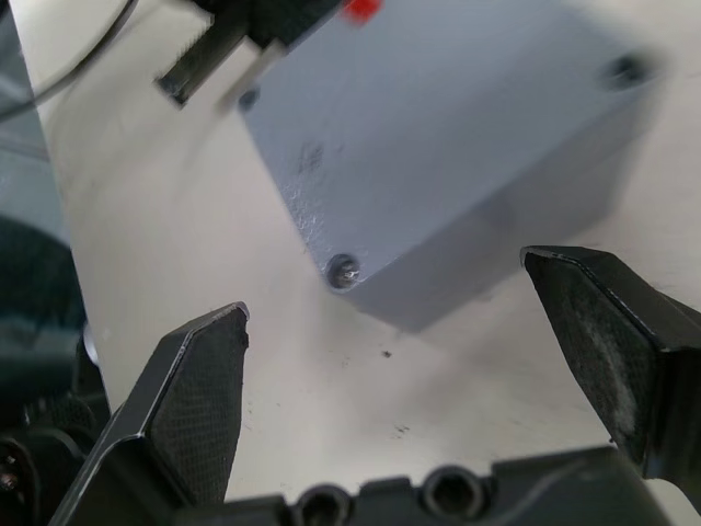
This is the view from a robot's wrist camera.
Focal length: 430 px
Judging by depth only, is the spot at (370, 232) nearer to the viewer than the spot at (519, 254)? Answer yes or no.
Yes
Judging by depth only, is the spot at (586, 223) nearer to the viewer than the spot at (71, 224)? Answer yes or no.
Yes
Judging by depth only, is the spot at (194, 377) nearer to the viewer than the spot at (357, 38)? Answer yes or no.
Yes
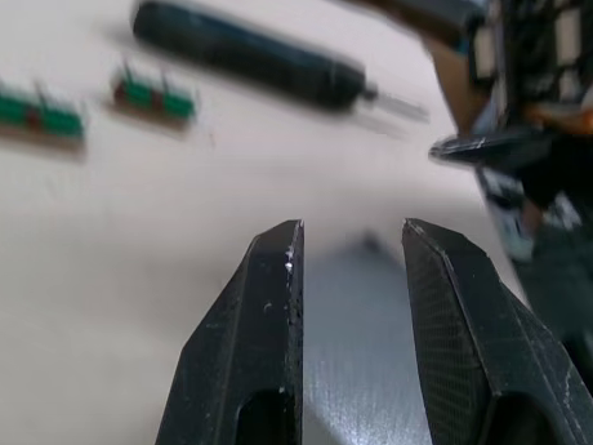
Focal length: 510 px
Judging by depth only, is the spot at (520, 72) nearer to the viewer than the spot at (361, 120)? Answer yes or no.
Yes
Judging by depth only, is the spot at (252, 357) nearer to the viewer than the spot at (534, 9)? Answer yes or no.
Yes
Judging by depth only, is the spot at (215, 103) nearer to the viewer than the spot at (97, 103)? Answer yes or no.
No
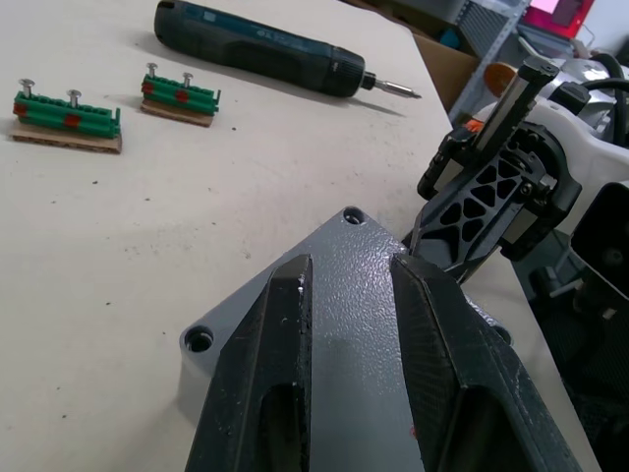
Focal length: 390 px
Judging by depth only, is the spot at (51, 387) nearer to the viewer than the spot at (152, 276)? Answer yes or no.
Yes
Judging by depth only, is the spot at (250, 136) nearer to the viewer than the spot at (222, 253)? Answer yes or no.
No
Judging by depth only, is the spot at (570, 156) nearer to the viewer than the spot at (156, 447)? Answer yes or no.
No
